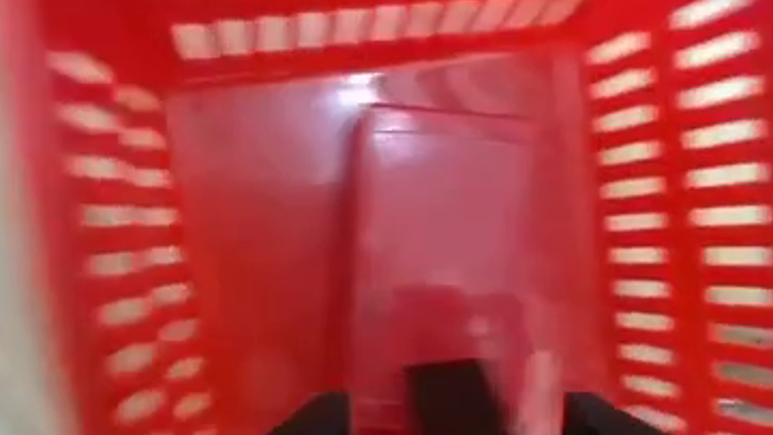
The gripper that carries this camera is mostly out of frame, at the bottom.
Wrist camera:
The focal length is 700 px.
What advance is still needed to bring the fingertips level with the red basket at (x=414, y=168)?
Options: 2.6 inches | 0.7 inches | 1.4 inches
Answer: 1.4 inches
How far do I need to slide sideways to line up with the red basket at (x=414, y=168)?
Answer: 0.3 inches left
I'd like to know the vertical offset, gripper frame, from my fingers' line to the red basket at (x=414, y=168).
Options: 1.3 inches down | 1.3 inches up
Answer: 1.3 inches up
